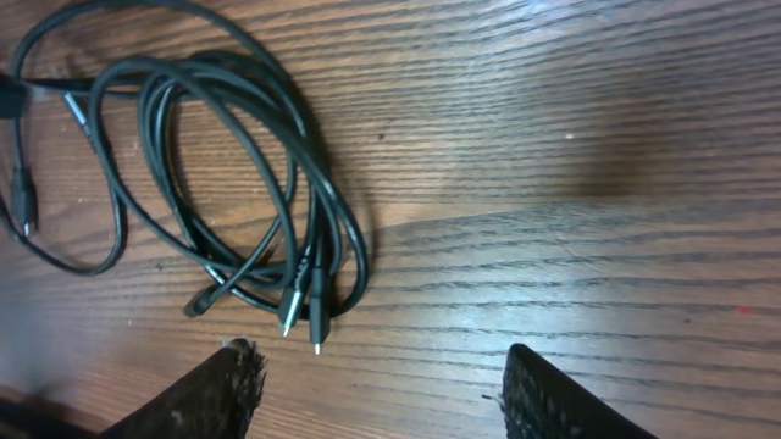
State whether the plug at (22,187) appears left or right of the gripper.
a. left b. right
a. left
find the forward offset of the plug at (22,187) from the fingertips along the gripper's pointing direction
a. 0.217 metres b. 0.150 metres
b. 0.150 metres
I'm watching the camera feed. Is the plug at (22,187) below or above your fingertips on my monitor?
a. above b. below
a. above
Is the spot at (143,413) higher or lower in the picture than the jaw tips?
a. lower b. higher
a. lower
